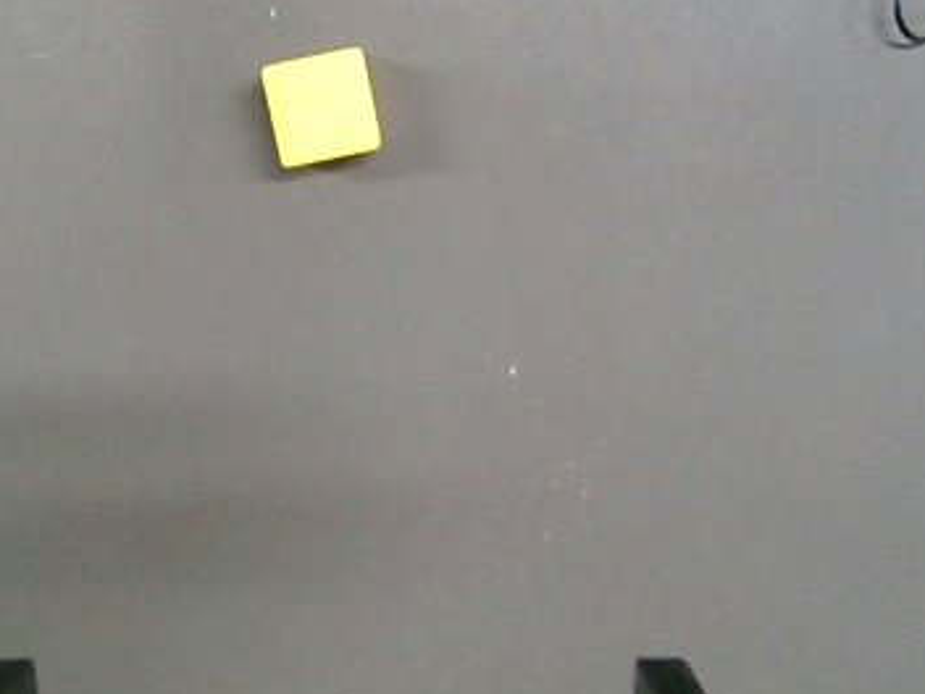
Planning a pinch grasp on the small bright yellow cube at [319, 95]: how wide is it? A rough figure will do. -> 5 centimetres
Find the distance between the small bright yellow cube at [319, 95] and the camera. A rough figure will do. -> 50 centimetres
